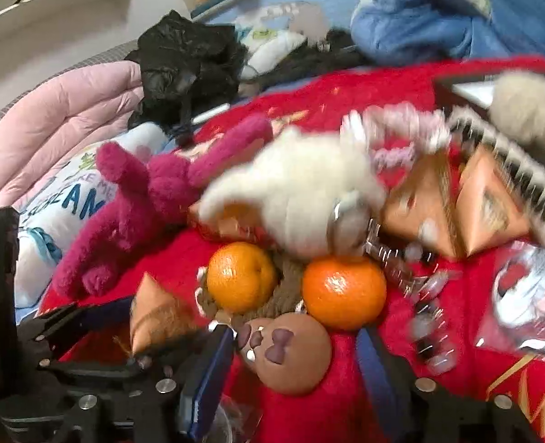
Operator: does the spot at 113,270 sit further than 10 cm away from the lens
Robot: Yes
